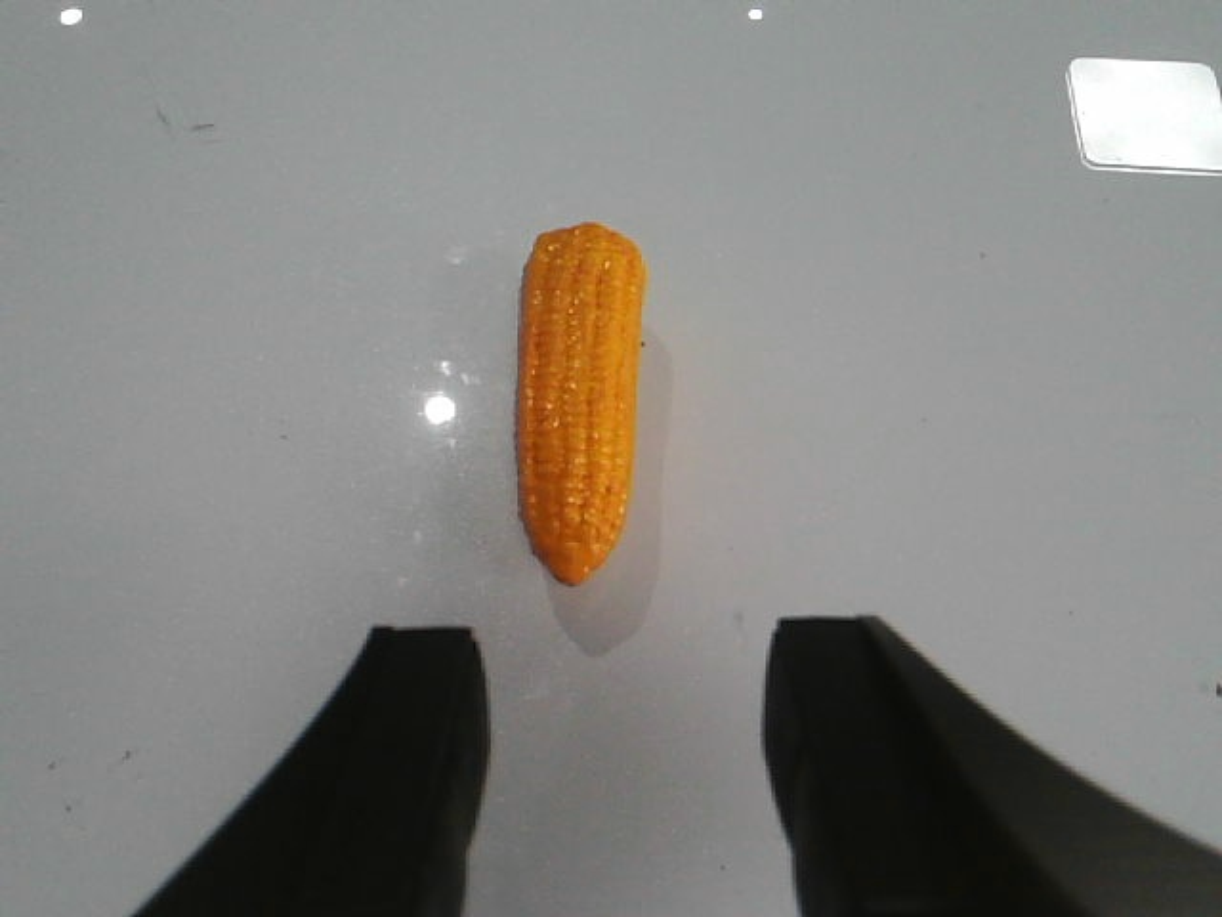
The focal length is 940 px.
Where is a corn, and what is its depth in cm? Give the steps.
Position in the image: (583, 281)
Edges: (562, 581), (588, 225)
Span in the image = sqrt((588 - 562)^2 + (581 - 225)^2) = 357 px
Real span: about 13.2 cm
Distance = focal length * real span / span in the image = 940 * 13.2 / 357 = 34.8 cm
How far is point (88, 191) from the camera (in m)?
0.42
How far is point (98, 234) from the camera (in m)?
0.41
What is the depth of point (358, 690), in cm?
9.7
